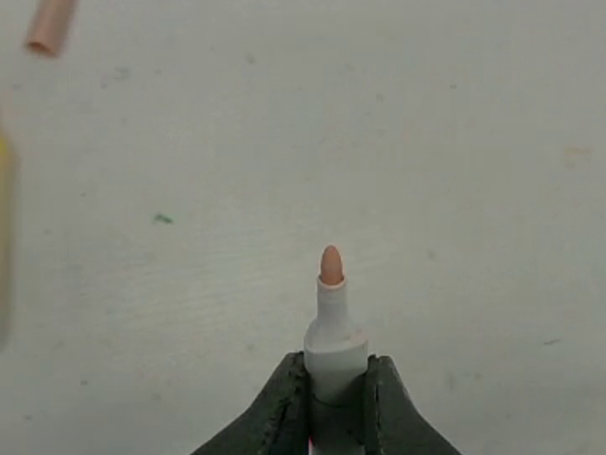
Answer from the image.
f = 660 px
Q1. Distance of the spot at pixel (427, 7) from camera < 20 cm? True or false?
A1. False

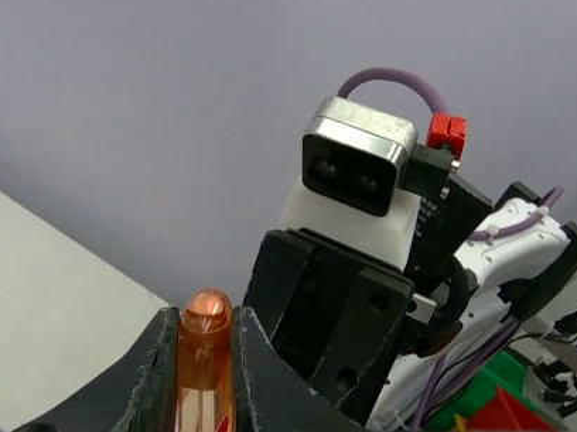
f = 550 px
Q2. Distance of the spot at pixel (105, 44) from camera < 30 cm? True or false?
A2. False

